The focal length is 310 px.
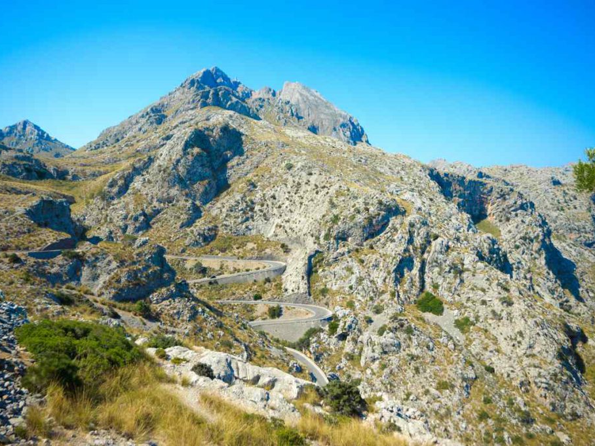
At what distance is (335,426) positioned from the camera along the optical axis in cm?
1220

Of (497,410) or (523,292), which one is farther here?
(523,292)

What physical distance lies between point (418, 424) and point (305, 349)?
4215 cm

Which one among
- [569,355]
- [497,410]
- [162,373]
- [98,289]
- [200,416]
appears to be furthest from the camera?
[569,355]

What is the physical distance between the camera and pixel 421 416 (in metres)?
23.3

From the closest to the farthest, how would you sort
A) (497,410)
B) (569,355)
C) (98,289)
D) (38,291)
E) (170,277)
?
(38,291) → (98,289) → (170,277) → (497,410) → (569,355)

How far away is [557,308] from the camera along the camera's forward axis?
7807cm

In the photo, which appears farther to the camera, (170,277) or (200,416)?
(170,277)

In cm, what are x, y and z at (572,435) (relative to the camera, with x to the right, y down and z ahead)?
(4090, 3176, 4735)

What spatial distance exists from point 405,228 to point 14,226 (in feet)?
261

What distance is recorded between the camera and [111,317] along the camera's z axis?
28139 mm

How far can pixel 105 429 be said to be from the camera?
7.31 meters

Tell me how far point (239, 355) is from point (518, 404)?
4697 cm

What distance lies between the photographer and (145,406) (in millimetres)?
8365

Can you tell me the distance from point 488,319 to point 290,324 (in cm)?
3962

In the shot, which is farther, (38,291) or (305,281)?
(305,281)

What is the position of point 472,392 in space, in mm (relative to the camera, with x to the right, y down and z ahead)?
(28566, 27853, 51246)

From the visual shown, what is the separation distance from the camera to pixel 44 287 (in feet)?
93.2

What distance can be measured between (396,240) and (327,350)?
112 feet

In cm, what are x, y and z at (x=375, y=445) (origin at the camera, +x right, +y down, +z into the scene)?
(264, 762, 1057)

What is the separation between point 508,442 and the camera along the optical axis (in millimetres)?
44663

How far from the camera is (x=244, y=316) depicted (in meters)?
66.7

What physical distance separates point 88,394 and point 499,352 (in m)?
69.3
